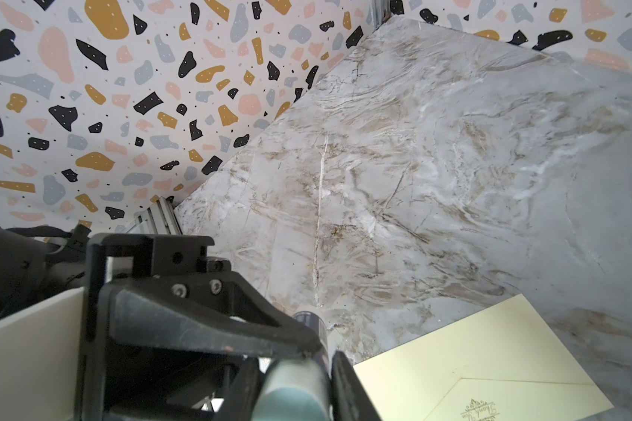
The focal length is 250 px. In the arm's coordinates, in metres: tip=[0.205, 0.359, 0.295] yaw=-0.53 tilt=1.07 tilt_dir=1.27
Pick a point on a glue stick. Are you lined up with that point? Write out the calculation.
Glue stick: pixel (293, 404)
Going straight down, the gripper lands at: (293, 365)
Gap right in the picture ≈ 0.007 m
Gap up in the picture ≈ -0.010 m
Picture right, in the arm's axes = (cos(yaw), sin(yaw)) = (cos(-0.53), sin(-0.53)) = (0.863, -0.506)
Picture up, in the arm's axes = (-sin(yaw), cos(yaw)) = (0.506, 0.863)
Move = gap right × picture right + gap up × picture up = 0.007 × (0.863, -0.506) + (-0.010) × (0.506, 0.863) = (0.001, -0.012) m
Goal = tip + move = (0.205, 0.359) + (0.001, -0.012) = (0.206, 0.347) m
Distance to move = √(0.001² + (-0.012)²) = 0.012 m
Lined up (within 0.02 m)? 0.012 < 0.02, so yes
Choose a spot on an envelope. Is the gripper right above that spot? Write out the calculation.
Envelope: pixel (487, 368)
Going straight down, the gripper lands at: (293, 365)
Gap right in the picture ≈ 0.120 m
Gap up in the picture ≈ 0.010 m
Picture right, in the arm's axes = (cos(yaw), sin(yaw)) = (cos(-0.53), sin(-0.53)) = (0.863, -0.506)
Picture up, in the arm's axes = (-sin(yaw), cos(yaw)) = (0.506, 0.863)
Move = gap right × picture right + gap up × picture up = 0.120 × (0.863, -0.506) + 0.010 × (0.506, 0.863) = (0.109, -0.052) m
Goal = tip + move = (0.205, 0.359) + (0.109, -0.052) = (0.314, 0.307) m
Distance to move = √(0.109² + (-0.052)²) = 0.121 m
Lined up (within 0.02 m)? 0.121 ≥ 0.02, so no
